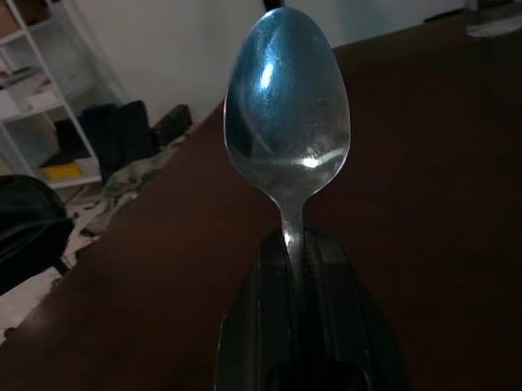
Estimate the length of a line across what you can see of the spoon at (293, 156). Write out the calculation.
Actual span: about 3.7 cm
Edges: (229, 156), (345, 156)
Apparent span = 345 - 229 = 116 px
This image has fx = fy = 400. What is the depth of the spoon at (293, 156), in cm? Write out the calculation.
Distance from the camera = focal length * actual span / apparent span = 400 * 3.7 / 116 = 12.8 cm
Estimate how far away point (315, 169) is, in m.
0.12
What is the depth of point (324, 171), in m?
0.12
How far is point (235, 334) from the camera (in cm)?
7.3
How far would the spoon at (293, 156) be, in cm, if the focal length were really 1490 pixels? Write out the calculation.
Distance from the camera = focal length * actual span / apparent span = 1490 * 3.7 / 116 = 47.5 cm
